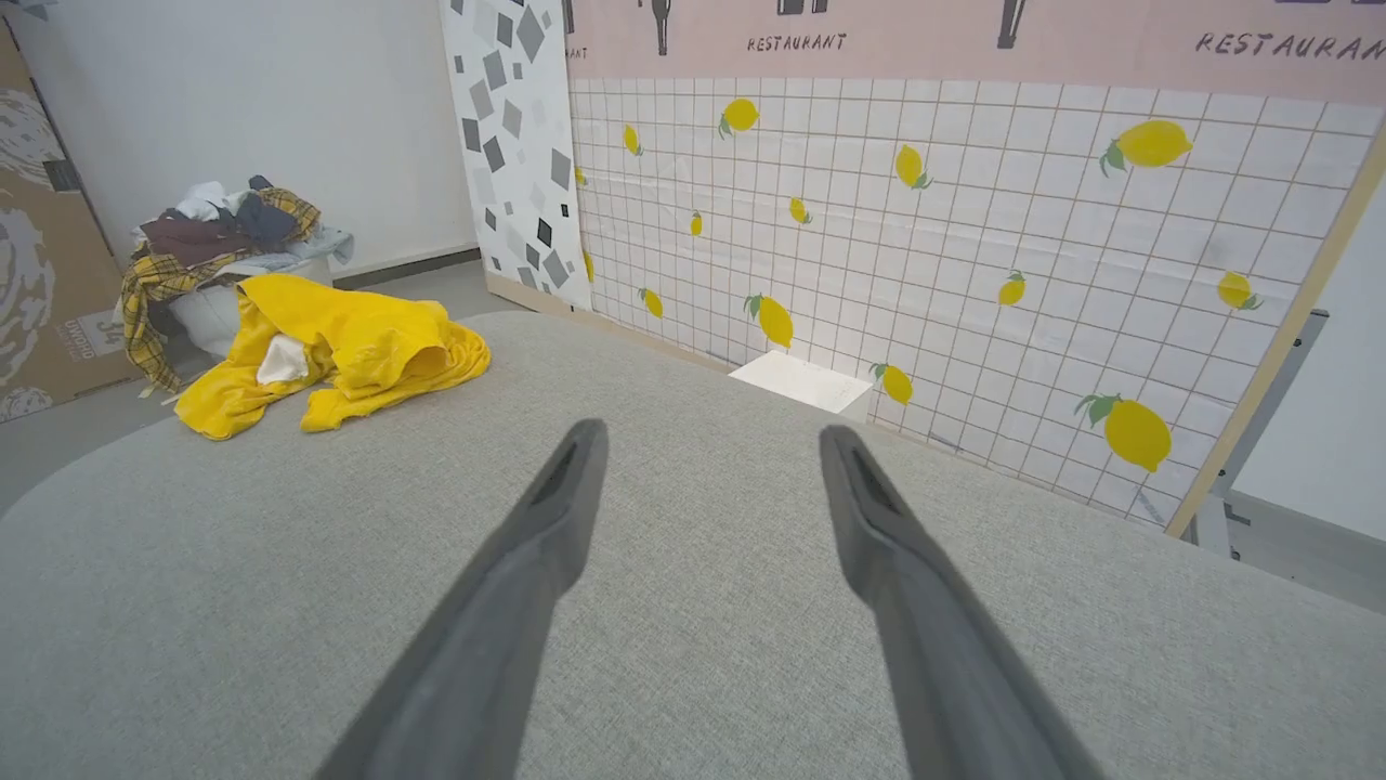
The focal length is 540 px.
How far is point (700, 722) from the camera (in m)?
0.220
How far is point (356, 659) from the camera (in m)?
0.248
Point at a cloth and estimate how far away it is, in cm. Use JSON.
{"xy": [387, 348], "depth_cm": 41.3}
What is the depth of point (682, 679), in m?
0.236
